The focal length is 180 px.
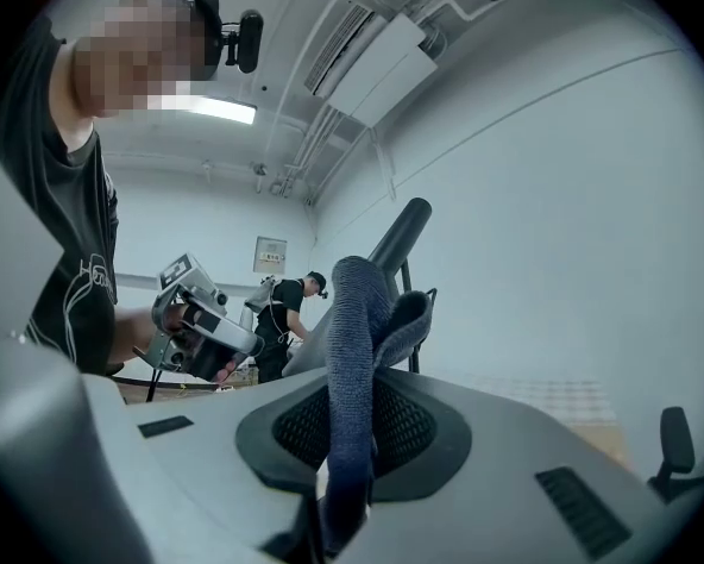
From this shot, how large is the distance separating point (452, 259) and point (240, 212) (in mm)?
3134

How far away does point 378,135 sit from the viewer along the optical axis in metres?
1.77

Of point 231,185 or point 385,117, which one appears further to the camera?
point 231,185

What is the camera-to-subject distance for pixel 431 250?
1162 millimetres

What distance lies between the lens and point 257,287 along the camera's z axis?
8.787ft

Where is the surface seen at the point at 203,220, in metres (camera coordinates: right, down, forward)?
(-2.361, -0.960, 2.306)

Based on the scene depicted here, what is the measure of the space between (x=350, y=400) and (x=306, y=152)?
9.319 feet

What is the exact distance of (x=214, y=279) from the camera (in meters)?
2.35

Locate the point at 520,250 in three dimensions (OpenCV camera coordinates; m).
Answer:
(0.820, -0.149, 0.677)

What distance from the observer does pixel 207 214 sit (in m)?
2.33

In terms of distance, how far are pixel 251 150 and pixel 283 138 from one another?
1.874 feet

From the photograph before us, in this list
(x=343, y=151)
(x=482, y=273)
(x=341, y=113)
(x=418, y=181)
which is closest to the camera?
(x=482, y=273)

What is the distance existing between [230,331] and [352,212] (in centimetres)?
215.5

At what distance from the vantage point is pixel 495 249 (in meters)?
0.79

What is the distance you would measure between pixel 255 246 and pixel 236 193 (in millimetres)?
1039

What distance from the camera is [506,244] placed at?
739 mm

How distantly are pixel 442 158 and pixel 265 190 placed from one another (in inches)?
116.71

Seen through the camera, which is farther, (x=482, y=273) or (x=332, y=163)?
(x=332, y=163)

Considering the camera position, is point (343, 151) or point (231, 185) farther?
point (231, 185)

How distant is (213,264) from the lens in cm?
235.7

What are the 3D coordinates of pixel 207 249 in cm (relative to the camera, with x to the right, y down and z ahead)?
(-222.9, -49.2, 232.1)

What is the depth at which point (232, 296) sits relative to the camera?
249.7 centimetres

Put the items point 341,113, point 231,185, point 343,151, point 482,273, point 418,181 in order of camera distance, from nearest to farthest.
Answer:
point 482,273 < point 418,181 < point 341,113 < point 343,151 < point 231,185
